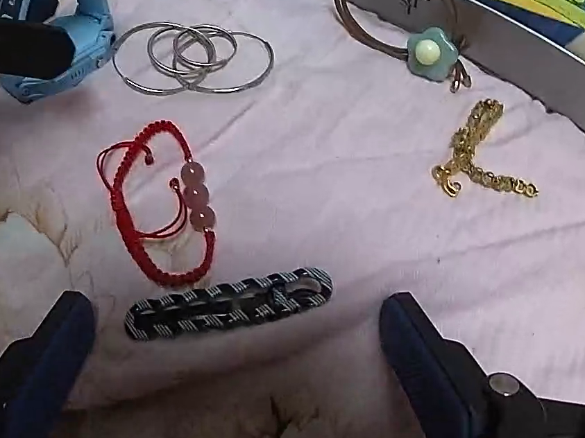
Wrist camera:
Rotate this picture by 180°. Which side is the green flower at x=425, y=48 on relative to the black patterned hair clip, right or left?
Answer:
Left
Which side of the green flower at x=425, y=48 needs a block so the black patterned hair clip can't slide sideways into it, left or right, from the camera's view?
Answer:
Left
In OpenGL-style texture coordinates with v = 0 at the bottom of the image, which has the smaller v, the black patterned hair clip or the green flower at x=425, y=48?
Answer:
The black patterned hair clip
If this photo were flipped upside down, would the green flower at x=425, y=48 appear above the black patterned hair clip?
Answer:
No
If a depth cutoff kept only the closer of the green flower at x=425, y=48 and the black patterned hair clip, would the green flower at x=425, y=48 be cut out?
Answer:
Yes
